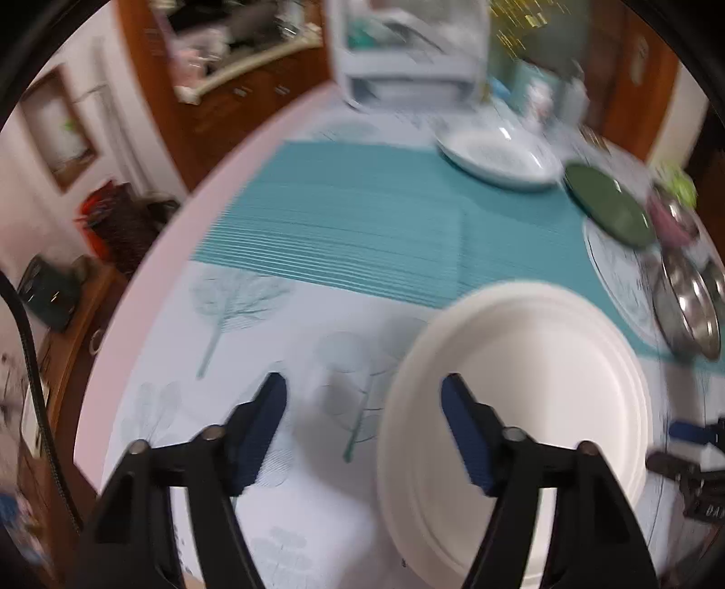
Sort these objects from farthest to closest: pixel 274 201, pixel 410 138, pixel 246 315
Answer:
1. pixel 410 138
2. pixel 274 201
3. pixel 246 315

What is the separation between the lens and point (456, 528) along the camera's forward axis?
11.8 centimetres

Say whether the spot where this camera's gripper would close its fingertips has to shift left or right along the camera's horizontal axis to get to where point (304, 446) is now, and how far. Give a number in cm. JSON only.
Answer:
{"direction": "left", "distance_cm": 3.4}

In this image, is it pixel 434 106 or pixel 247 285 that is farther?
pixel 434 106

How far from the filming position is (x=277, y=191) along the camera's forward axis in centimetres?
27.4

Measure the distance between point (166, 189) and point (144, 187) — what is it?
0.418ft

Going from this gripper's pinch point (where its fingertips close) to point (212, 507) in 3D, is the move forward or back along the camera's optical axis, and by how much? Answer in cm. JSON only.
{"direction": "back", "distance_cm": 8.6}

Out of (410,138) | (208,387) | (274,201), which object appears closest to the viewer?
(208,387)

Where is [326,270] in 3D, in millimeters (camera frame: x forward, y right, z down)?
(215, -26, -29)

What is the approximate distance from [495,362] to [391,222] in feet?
0.482

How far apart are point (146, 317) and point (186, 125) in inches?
41.17

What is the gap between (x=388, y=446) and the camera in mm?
134

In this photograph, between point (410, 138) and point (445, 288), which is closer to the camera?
point (445, 288)

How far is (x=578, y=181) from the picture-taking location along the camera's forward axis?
10.46 inches

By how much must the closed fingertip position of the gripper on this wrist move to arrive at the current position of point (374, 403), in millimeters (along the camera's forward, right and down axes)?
(33, 9, 24)

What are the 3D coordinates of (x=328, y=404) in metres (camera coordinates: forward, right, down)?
(0.165, -0.020, 0.060)

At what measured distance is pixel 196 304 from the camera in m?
0.208

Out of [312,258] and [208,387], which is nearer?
[208,387]

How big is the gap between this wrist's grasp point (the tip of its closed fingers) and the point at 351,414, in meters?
0.044

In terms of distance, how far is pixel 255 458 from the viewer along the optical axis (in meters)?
0.075

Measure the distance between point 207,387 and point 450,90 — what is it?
0.543 meters

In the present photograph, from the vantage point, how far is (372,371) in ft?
0.571

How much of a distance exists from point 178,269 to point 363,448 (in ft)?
0.753

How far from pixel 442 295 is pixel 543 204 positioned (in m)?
0.191

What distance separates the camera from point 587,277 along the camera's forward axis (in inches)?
7.93

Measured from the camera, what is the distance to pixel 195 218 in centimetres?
26.6

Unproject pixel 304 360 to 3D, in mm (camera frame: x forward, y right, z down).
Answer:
(180, -37, 35)
